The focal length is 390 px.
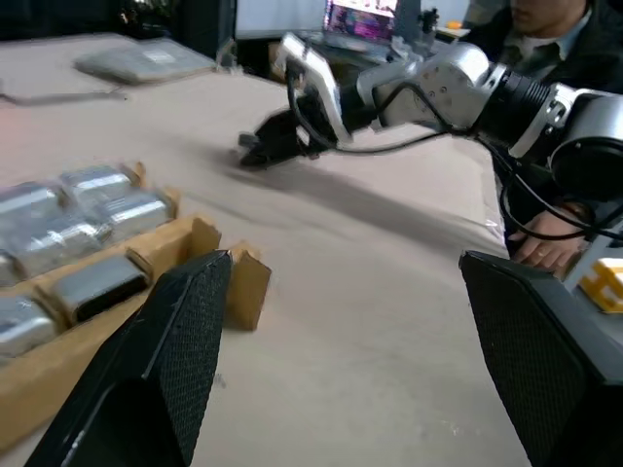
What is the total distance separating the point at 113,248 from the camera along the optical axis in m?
0.226

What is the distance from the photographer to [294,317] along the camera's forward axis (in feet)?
0.853

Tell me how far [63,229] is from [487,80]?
0.327 meters

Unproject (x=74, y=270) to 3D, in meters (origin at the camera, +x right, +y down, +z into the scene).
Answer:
(-0.125, 0.018, 0.202)

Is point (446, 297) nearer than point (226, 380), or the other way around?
point (226, 380)

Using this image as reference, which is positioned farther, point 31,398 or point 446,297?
point 446,297

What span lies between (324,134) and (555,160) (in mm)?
201

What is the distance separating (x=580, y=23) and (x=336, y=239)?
93.3 centimetres

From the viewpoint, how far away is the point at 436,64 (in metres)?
0.318

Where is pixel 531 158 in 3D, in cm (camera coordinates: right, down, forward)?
(18.9, -6.8, 32.7)

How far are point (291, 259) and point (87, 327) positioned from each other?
160 millimetres

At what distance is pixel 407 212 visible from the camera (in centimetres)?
41.1

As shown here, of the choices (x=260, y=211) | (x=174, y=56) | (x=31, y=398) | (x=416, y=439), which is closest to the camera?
(x=31, y=398)

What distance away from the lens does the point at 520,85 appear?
0.314 m

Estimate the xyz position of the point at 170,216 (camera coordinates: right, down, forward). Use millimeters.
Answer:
(-95, -14, 261)

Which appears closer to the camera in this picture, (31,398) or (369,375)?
(31,398)

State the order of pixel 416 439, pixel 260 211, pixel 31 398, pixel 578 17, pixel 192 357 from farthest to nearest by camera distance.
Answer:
pixel 578 17, pixel 260 211, pixel 416 439, pixel 31 398, pixel 192 357

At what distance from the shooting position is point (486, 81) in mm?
315

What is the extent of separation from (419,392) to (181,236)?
0.582 feet

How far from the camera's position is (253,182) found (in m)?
0.401

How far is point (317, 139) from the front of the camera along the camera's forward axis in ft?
1.212

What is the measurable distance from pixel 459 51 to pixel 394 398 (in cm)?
27.7

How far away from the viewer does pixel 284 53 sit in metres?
0.329
